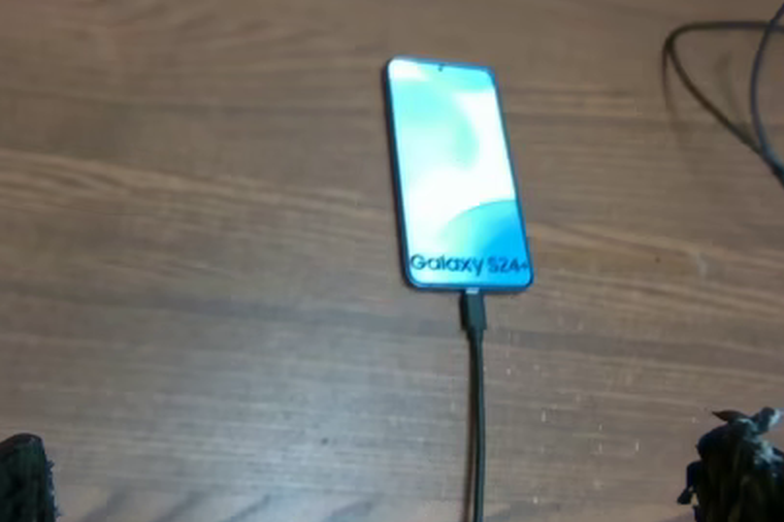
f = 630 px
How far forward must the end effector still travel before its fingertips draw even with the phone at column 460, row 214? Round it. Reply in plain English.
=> For the fingertips to be even with the phone at column 460, row 214, the arm must advance 26 centimetres.
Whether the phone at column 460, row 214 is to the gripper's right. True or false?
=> true
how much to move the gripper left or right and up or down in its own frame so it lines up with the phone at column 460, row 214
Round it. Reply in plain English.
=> To line the gripper up with the phone at column 460, row 214 in its own frame, it should move 6 centimetres to the right and 7 centimetres down.
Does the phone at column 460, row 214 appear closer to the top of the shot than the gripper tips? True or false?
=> True.
